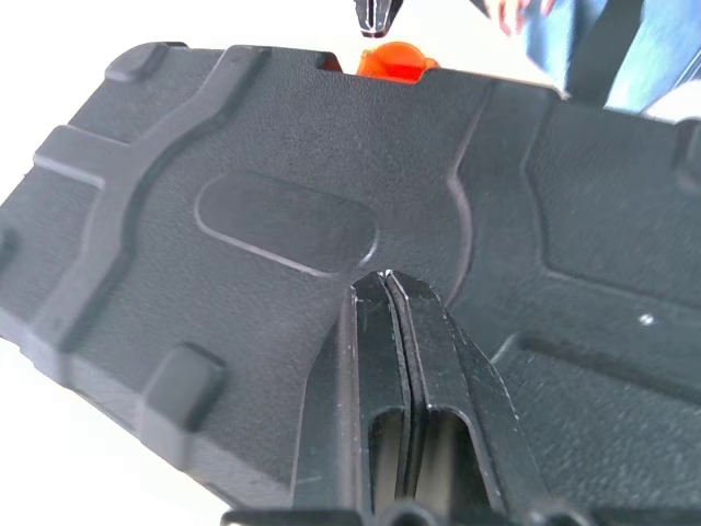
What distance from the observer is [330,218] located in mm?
117

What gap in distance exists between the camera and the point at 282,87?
0.145 metres

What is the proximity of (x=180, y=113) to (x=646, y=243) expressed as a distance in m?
0.145

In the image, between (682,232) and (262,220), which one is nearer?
(682,232)

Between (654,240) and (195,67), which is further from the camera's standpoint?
(195,67)

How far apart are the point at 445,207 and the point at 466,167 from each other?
0.042ft

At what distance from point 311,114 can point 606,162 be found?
0.084 meters

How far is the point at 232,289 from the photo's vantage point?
0.113 m

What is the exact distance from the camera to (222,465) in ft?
0.332

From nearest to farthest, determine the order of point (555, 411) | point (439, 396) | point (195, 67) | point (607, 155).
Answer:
point (439, 396)
point (555, 411)
point (607, 155)
point (195, 67)

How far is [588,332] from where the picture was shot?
0.311ft

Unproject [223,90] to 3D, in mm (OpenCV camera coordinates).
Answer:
(-43, -60, 150)

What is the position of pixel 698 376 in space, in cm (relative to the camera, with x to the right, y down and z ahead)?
(6.6, 2.1, 8.1)

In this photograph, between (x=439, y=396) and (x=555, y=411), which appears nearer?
(x=439, y=396)

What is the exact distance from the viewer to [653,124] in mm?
110

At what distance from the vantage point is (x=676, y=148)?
10.6 centimetres

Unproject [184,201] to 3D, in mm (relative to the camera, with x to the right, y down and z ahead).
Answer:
(-50, -19, 131)

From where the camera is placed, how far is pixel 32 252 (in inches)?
5.49

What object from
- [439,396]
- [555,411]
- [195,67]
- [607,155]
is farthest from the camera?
[195,67]

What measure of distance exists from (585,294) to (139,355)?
0.110 metres

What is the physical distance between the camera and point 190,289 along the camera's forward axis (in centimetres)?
11.6

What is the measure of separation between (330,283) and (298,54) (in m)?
0.088

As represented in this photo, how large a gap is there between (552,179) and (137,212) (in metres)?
0.120
